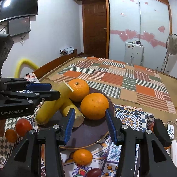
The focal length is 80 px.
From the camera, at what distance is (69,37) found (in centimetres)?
192.1

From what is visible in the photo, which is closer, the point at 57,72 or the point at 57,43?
the point at 57,72

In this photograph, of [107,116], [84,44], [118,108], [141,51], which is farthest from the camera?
[84,44]

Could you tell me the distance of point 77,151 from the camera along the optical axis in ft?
0.376

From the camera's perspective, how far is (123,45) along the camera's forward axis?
1.624 metres

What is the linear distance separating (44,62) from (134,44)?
68.99 inches

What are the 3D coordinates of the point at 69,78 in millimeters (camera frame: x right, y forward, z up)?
(-173, 753, 91)

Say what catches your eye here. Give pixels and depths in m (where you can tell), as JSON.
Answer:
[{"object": "tomato", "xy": [23, 127], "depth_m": 0.130}, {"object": "dark round plate", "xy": [92, 135], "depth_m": 0.151}, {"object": "dark red fruit", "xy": [93, 172]}]

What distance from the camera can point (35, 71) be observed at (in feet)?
2.289

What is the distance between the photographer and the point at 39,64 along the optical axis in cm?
134.8

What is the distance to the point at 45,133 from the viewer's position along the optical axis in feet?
0.224

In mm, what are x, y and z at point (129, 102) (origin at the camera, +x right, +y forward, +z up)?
(259, 488, -87)

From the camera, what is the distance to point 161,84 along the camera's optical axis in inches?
25.30

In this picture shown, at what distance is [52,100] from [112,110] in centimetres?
13.2

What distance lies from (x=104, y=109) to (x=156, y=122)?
305mm

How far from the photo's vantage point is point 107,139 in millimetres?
155

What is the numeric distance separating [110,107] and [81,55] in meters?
2.793

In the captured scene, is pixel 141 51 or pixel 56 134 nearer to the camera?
pixel 56 134
